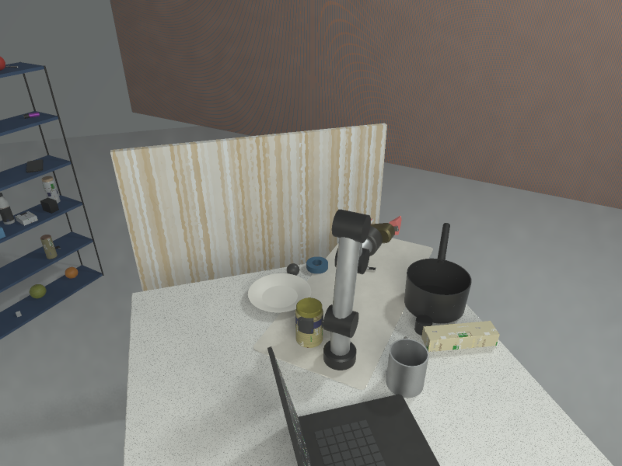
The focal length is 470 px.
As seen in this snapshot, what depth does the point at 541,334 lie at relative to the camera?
2.458 m

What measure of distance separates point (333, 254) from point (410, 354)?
51.8 cm

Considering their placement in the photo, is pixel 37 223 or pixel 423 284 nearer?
pixel 423 284

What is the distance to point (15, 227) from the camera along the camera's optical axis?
2.414m

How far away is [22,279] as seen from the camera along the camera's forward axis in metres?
2.456

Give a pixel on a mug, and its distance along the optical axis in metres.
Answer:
(405, 375), 1.002 metres

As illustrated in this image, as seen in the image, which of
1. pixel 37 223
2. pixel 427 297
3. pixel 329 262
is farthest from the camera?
pixel 37 223

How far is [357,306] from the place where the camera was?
1300 mm

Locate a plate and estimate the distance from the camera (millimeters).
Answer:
[278, 292], 1348 millimeters

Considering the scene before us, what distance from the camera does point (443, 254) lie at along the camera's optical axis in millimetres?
1346

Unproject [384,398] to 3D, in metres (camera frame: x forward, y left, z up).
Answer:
(1.019, -0.160, -0.360)

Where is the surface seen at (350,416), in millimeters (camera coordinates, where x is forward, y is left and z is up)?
(980, -82, -384)

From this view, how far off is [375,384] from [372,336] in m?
0.153

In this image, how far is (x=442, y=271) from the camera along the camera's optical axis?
4.410ft

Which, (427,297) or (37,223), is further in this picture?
(37,223)

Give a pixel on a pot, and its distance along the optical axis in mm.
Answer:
[438, 283], 1367 mm

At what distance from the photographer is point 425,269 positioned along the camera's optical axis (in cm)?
134.8

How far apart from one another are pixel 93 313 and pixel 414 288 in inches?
80.52

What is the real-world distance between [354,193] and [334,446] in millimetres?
1024

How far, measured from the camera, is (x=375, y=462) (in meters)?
0.891
